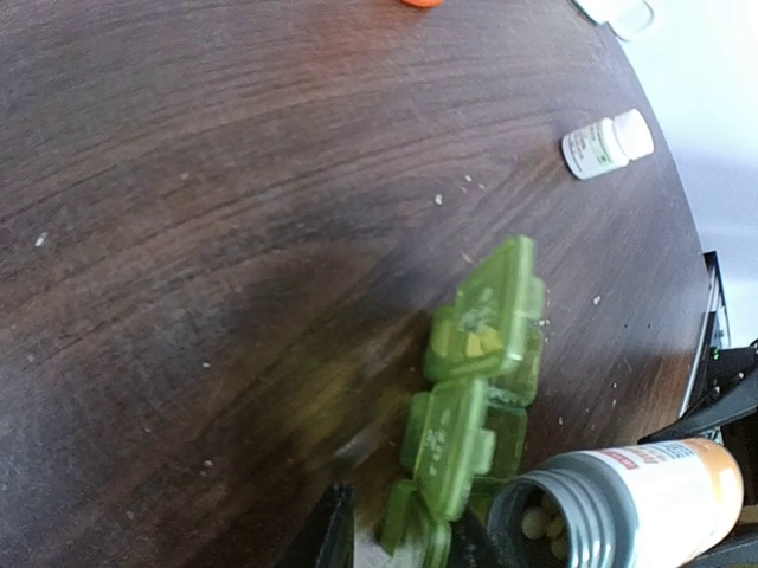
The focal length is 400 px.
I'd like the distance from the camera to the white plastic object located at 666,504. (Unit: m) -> I'd estimate 0.086 m.
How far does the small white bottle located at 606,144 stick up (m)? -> It stands 0.049 m high.
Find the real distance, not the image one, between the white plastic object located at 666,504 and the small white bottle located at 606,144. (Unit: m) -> Looks like 0.180 m.
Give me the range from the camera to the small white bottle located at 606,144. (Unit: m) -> Maybe 0.187 m.
